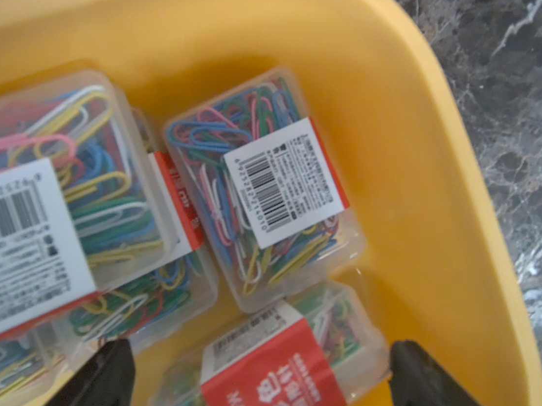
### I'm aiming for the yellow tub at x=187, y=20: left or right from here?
The yellow tub at x=187, y=20? left.

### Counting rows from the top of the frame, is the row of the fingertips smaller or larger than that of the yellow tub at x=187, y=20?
The row number is larger for the fingertips.

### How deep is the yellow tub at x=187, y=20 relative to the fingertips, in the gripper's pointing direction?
About 31 millimetres.

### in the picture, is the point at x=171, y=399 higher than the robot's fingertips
No.

